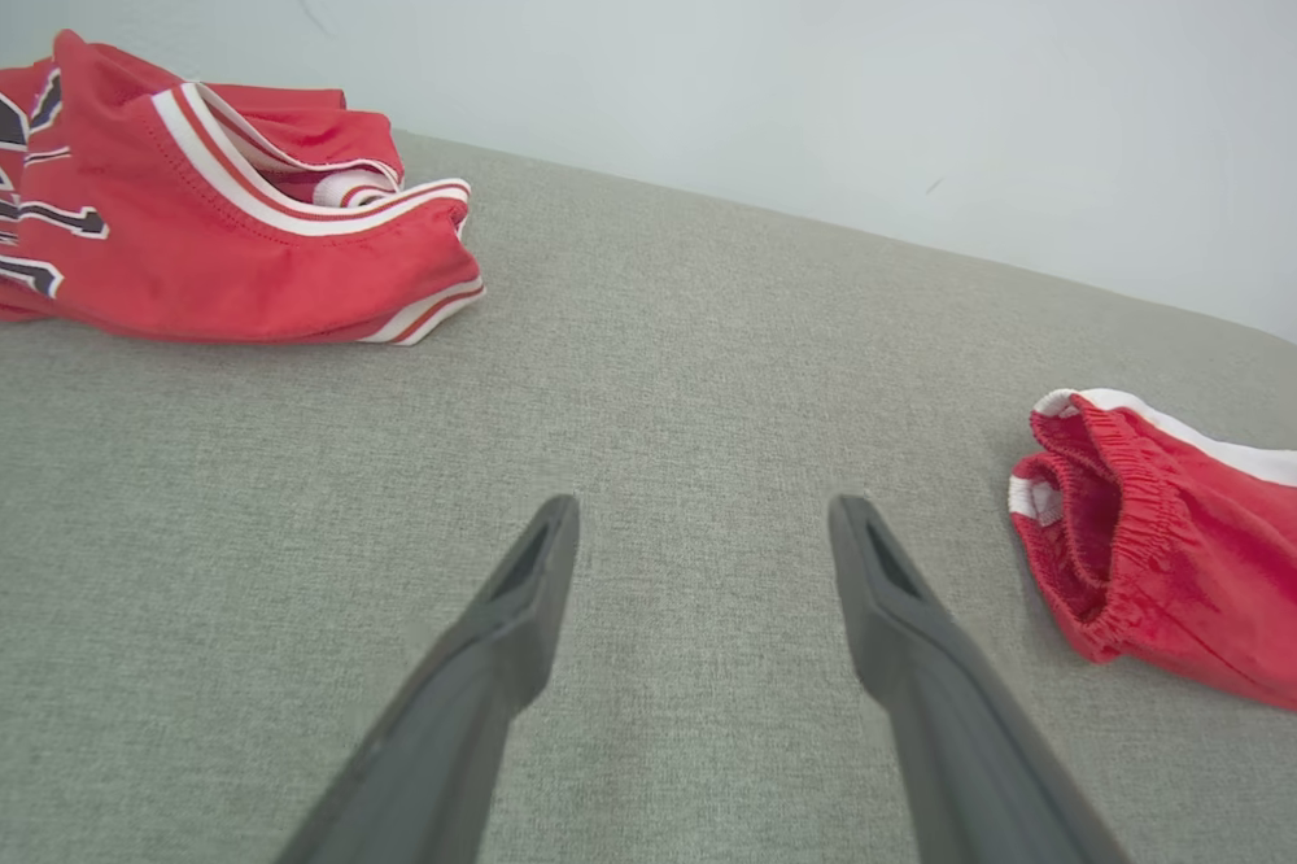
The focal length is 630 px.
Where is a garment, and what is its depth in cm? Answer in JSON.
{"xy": [112, 196], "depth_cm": 20.4}
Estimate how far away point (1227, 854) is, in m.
0.213
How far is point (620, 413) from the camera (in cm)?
25.7
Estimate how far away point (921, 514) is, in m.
0.263
